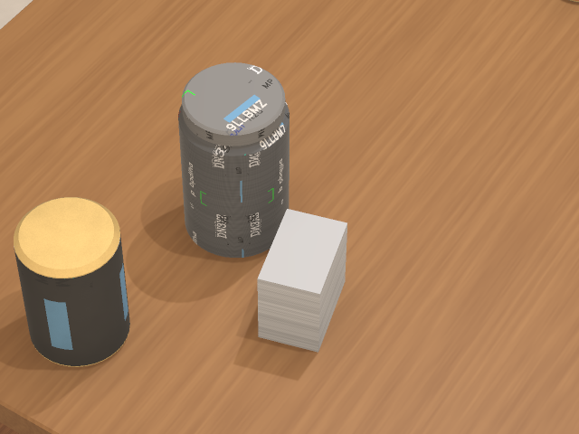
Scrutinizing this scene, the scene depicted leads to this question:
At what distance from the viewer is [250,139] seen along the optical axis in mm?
1196

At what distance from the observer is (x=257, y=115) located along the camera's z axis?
1201 mm

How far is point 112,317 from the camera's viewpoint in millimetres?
1198

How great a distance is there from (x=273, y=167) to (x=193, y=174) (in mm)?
60

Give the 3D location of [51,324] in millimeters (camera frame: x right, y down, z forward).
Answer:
(-168, 76, 1186)

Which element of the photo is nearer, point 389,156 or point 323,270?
point 323,270

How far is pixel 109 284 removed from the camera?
46.12 inches

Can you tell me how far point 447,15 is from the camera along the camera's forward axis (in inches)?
58.22

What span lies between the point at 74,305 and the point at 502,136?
409 millimetres

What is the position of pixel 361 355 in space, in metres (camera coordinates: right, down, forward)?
(0.053, 0.102, 1.232)

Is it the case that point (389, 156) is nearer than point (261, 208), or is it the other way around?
point (261, 208)

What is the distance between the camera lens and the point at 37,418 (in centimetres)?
119.4

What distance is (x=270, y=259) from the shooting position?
47.41 inches

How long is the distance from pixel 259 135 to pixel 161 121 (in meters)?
0.21

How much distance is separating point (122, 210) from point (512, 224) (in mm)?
306

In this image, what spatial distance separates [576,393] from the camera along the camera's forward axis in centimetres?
121.1
